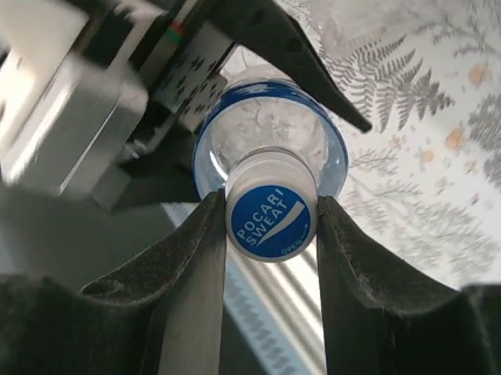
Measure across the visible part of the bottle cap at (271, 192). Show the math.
Actual span ≈ 3.5 cm
Opposite edges: (271, 151), (271, 261)
Apparent span = 261 - 151 = 110 px
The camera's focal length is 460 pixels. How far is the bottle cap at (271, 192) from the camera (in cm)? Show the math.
Depth = focal length · actual span / apparent span = 460 · 3.5 / 110 = 14.6 cm
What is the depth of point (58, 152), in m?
0.127
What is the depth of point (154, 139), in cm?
21.6
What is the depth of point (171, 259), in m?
0.089
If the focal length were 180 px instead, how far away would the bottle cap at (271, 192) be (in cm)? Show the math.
Depth = focal length · actual span / apparent span = 180 · 3.5 / 110 = 5.7 cm
